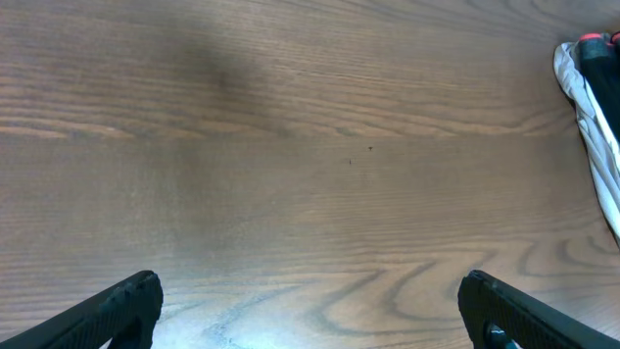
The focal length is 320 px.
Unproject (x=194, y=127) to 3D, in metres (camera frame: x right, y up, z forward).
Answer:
(-0.135, 0.054, 0.371)

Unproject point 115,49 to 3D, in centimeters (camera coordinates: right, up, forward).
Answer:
(-22.2, 14.3, 36.1)

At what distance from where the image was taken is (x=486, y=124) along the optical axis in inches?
20.50

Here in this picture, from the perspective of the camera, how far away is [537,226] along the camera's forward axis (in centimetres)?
50.9

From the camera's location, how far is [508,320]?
0.240 feet

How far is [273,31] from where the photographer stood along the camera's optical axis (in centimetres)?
43.1

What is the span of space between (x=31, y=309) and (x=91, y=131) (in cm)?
17.6

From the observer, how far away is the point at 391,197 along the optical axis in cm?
43.4

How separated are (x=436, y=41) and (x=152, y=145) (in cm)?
46.1

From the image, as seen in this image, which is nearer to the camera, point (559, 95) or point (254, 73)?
point (254, 73)

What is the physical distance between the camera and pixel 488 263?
1.519 feet

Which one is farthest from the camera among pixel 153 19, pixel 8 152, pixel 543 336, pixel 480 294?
pixel 153 19

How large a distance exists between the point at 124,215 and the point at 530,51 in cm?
72.3

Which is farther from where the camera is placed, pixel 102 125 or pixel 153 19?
pixel 153 19

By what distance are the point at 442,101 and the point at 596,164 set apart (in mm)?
331

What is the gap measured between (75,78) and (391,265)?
428 millimetres

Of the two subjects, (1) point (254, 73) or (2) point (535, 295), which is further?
(2) point (535, 295)

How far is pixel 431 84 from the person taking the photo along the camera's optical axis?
0.501 meters

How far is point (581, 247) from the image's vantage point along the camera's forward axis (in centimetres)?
53.0

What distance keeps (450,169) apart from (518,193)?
13.9 cm

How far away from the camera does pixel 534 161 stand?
538 mm

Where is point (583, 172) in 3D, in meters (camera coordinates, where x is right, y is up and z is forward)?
(0.501, 0.004, 0.573)

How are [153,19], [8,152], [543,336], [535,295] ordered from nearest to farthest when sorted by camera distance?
[543,336]
[8,152]
[153,19]
[535,295]
